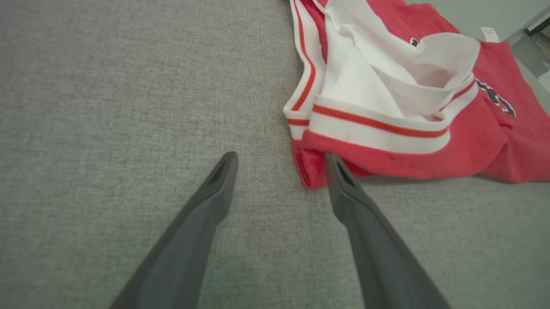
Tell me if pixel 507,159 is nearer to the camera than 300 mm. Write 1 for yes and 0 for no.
1
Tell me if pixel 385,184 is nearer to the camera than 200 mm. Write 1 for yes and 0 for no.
1
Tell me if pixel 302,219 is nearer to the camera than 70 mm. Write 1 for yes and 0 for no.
0
